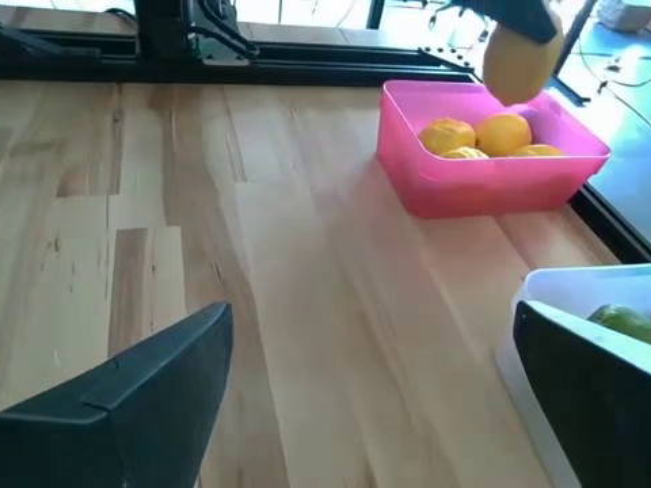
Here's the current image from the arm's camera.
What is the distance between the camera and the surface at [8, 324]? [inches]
10.2 inches
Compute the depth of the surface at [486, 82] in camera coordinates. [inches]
10.7 inches
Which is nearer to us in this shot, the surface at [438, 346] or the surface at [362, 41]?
the surface at [438, 346]
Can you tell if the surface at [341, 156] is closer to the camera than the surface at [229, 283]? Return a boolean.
false
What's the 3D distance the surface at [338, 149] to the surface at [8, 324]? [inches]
11.7 inches
